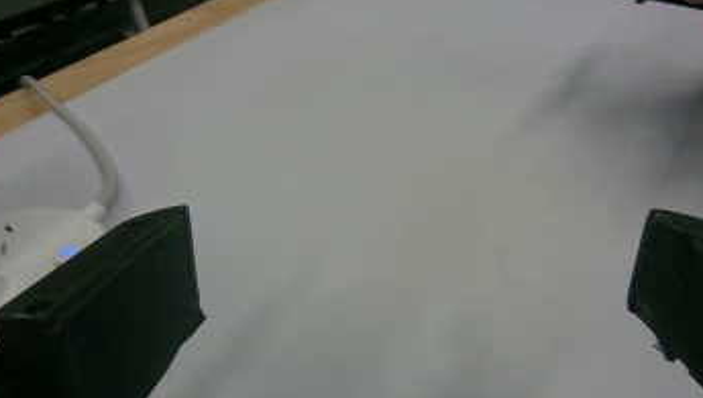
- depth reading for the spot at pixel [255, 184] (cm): 29.7
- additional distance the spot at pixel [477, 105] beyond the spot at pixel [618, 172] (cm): 6.0
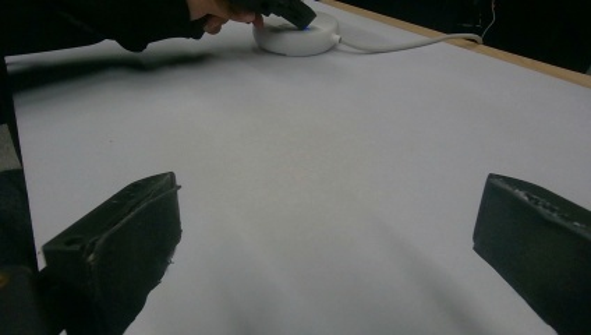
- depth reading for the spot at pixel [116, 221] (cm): 6.5
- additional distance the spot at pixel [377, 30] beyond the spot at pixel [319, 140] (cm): 21.1
